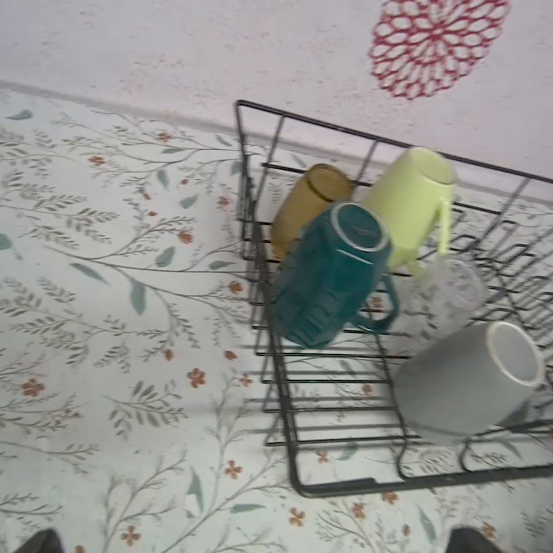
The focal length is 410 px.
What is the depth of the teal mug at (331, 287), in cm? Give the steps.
Physical span ≈ 9.7 cm
Edge pixels: (323, 212), (337, 332)
Span in the image = √((337 − 323)² + (332 − 212)²) = 121 px
Depth = focal length × physical span ÷ span in the image = 410 × 9.7 ÷ 121 = 32.9 cm
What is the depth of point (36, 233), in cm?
37.3
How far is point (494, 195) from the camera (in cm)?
65.5
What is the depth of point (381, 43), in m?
0.502
